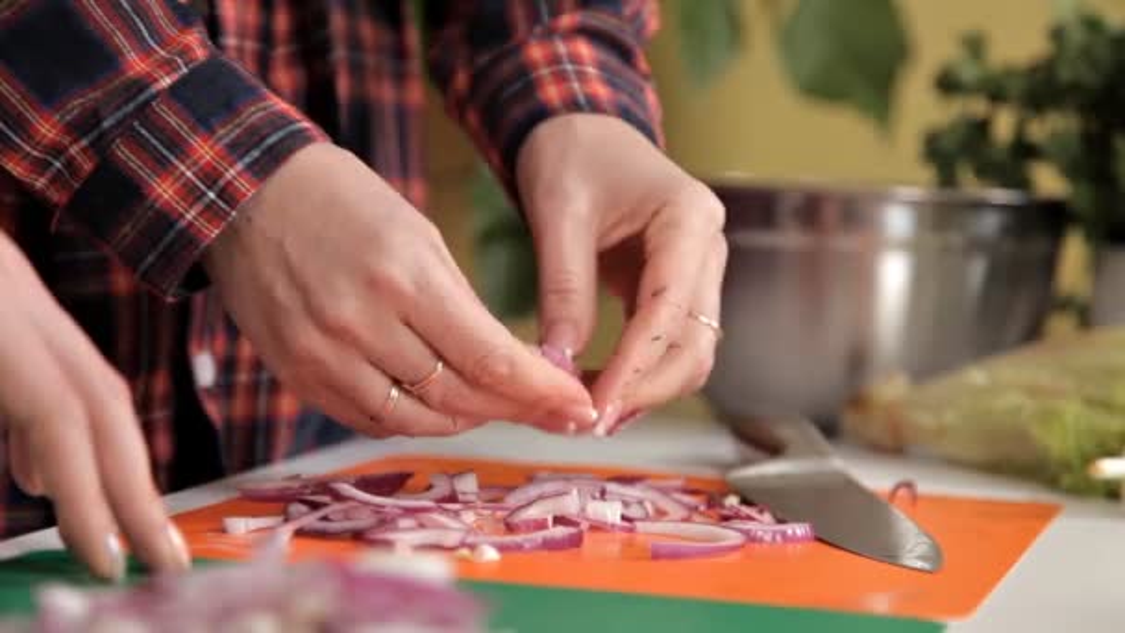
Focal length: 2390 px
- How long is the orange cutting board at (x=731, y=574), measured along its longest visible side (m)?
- 0.336 metres.
